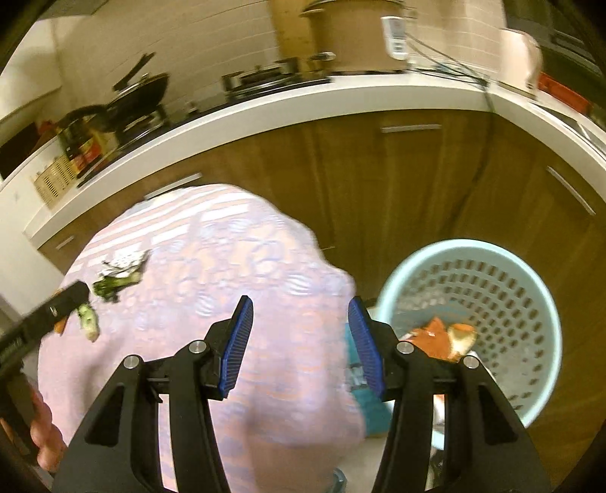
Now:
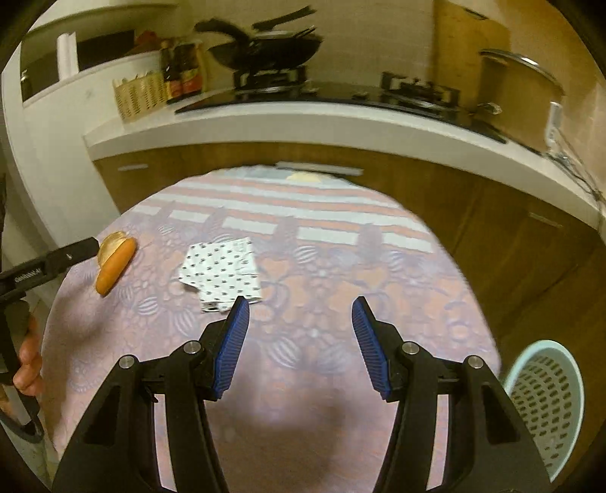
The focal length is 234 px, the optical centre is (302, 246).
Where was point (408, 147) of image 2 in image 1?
[221, 136]
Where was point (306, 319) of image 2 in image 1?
[151, 296]
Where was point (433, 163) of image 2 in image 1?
[251, 137]
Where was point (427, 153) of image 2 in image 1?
[239, 133]
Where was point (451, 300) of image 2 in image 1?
[258, 244]
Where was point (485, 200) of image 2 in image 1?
[323, 141]
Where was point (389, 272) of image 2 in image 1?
[203, 242]
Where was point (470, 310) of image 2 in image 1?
[281, 244]
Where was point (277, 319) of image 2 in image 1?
[137, 302]
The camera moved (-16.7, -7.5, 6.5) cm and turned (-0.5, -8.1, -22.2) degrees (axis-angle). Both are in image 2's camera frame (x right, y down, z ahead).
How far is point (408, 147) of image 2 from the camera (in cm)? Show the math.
Same point in image 1: (221, 136)
Lens distortion: too large to triangulate
Depth by eye ≈ 30.0 cm
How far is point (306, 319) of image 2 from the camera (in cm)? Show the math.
Same point in image 1: (151, 296)
Lens distortion: too large to triangulate
Depth by eye ≈ 20.4 cm
